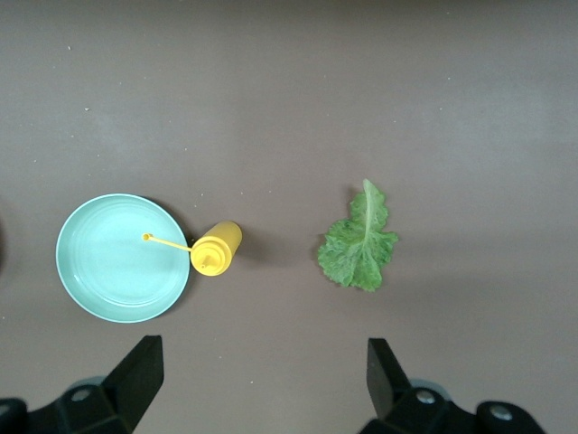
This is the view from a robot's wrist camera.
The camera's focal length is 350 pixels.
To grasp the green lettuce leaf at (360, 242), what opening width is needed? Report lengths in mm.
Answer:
I'd say 101 mm.
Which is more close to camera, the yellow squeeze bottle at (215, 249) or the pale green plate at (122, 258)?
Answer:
The yellow squeeze bottle is nearer the lens.
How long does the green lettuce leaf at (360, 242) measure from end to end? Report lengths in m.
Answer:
close to 0.152 m
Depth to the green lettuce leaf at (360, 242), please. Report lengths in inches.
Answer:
Maybe 20.9 in.
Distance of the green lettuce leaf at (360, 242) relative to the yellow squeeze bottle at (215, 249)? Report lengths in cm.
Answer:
Close to 23.3 cm.
